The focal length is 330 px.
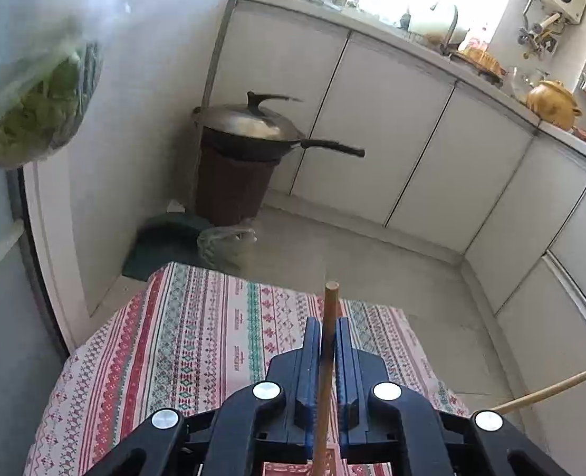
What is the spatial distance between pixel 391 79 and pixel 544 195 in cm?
67.9

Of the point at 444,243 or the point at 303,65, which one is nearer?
the point at 303,65

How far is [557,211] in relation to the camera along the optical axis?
80.8 cm

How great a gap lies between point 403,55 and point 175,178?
87.0 cm

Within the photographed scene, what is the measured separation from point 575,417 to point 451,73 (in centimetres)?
114.8

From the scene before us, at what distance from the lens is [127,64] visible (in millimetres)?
497

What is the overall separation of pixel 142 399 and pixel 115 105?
510 mm

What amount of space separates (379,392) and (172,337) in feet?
1.359

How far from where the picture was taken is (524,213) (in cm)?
97.6

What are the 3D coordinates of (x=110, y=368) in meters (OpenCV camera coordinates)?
(-0.245, 0.166, 0.355)

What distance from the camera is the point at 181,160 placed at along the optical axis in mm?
1053

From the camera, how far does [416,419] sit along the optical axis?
62 millimetres

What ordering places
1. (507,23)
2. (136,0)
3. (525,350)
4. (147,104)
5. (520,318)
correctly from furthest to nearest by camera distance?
(507,23)
(520,318)
(525,350)
(147,104)
(136,0)

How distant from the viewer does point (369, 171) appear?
1.172 m

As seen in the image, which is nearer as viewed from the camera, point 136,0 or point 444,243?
point 136,0

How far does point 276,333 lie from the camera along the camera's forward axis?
1.581 feet

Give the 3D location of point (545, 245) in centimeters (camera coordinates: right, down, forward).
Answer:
(82.7, 1.9, 83.5)

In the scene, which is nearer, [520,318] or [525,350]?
[525,350]

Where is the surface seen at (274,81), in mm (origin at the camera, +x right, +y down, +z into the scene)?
(-75, -534, 1019)

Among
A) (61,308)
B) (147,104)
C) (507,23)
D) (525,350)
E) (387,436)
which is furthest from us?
(507,23)

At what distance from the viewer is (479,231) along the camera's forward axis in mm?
1247

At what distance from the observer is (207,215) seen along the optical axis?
1.041 metres

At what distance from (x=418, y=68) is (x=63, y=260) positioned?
3.635 ft
